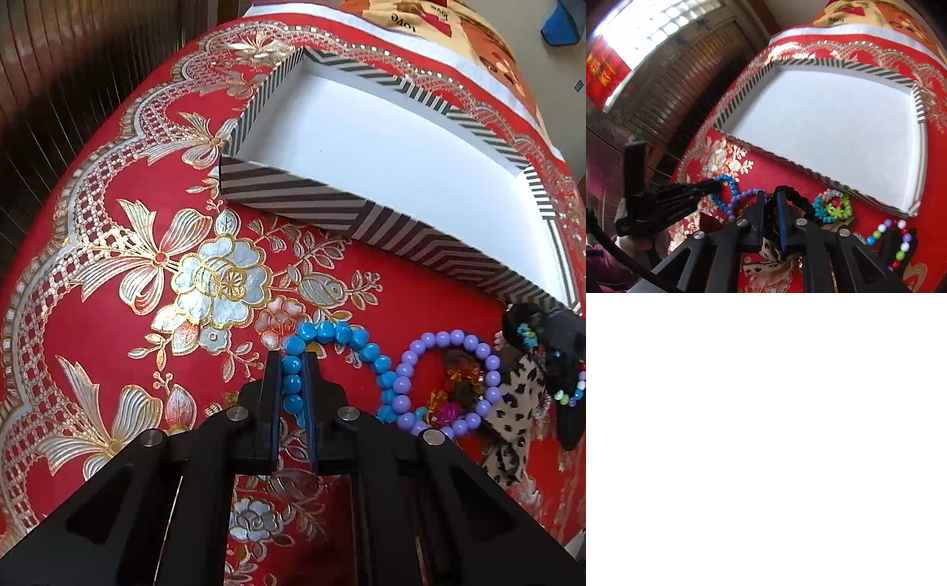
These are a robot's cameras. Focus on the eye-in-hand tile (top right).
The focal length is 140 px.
How much more remote from the camera is the wooden shutter at x=681, y=74 than point x=818, y=59 in centimetres? Tell me briefly.
Answer:
Approximately 12.9 cm.
Need depth of the box wall at x=834, y=182 from the camera. Give it in centimetres. Tell me briefly.
Answer:
Roughly 12.2 cm.
Compute the norm of the vector from the leopard-print bow at x=773, y=267 to the wooden shutter at x=681, y=74. Give it in centimetres. Tell me briefly.
Answer:
Close to 56.1 cm.
Order point x=736, y=171 and the leopard-print bow at x=773, y=267 by distance to the camera: which is closest? Answer in a sentence.
Answer:
I'd say the leopard-print bow at x=773, y=267.
What is the depth value of point x=875, y=190 in centimetres? Answer in a sentence.
Answer:
Point x=875, y=190 sits about 12.3 cm away.
